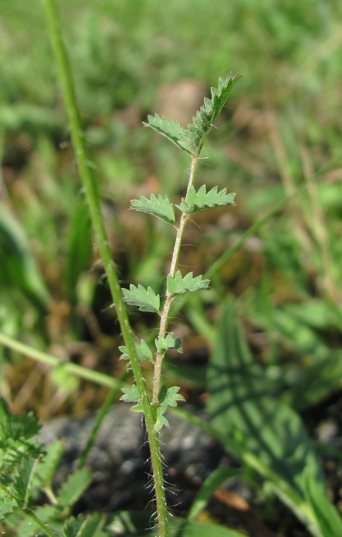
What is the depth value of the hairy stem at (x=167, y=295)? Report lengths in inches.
5.5 in.
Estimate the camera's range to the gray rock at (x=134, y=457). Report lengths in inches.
8.8 in.
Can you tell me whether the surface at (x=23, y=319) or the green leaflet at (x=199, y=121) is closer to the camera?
The green leaflet at (x=199, y=121).
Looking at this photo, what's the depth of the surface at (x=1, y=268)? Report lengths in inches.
10.8 in.
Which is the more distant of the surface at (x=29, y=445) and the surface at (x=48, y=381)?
The surface at (x=48, y=381).
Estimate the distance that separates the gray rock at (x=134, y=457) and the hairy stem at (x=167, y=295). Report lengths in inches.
3.9 in.
